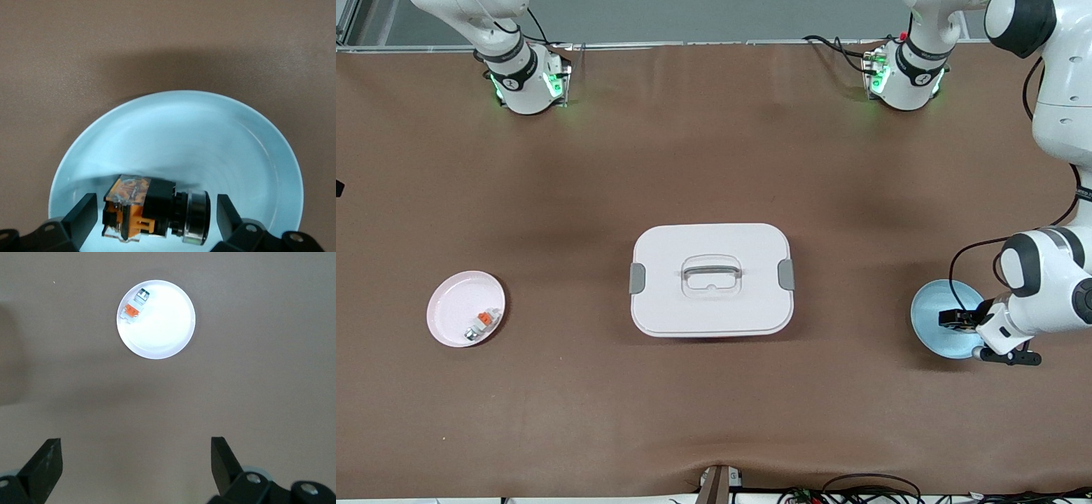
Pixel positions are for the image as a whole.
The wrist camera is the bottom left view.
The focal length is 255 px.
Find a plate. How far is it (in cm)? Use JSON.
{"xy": [165, 329], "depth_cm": 60.9}
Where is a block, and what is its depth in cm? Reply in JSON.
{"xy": [135, 306], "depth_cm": 58.0}
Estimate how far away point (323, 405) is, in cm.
63.0
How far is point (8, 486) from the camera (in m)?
0.102
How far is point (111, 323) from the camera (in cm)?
61.4
